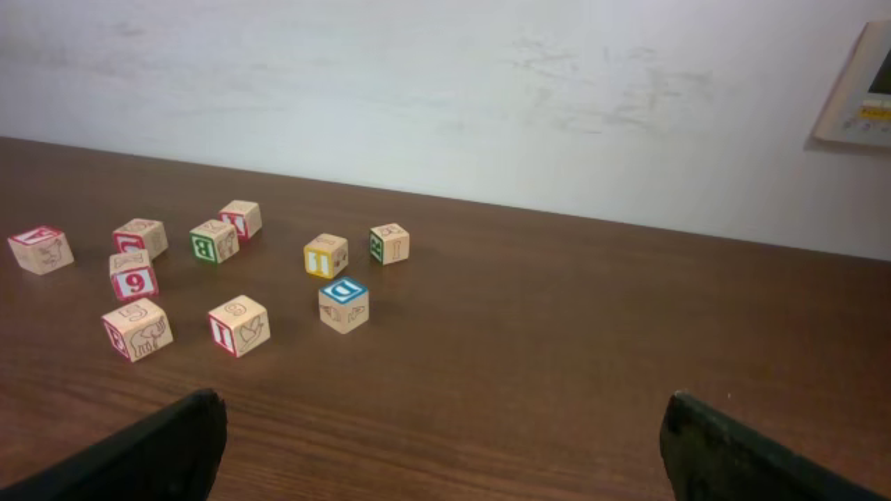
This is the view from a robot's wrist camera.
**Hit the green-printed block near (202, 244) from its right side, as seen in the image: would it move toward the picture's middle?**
no

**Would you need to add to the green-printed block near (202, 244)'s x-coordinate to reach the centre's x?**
yes

